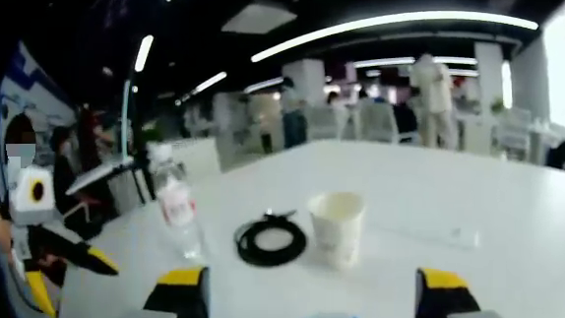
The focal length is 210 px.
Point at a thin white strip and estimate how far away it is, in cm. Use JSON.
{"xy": [344, 28], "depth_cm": 325.2}
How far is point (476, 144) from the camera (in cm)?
207.3
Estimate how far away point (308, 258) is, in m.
0.272
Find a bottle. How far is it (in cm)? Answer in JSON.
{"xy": [175, 200], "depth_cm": 24.8}
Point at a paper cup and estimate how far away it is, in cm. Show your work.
Location: (337, 213)
Endpoints: (336, 192), (336, 268)
Apparent size = 268 - 192 = 76 px
Physical size: about 9.8 cm
Distance = focal length * physical size / apparent size = 210 * 9.8 / 76 = 27.1 cm
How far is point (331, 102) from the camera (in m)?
2.856
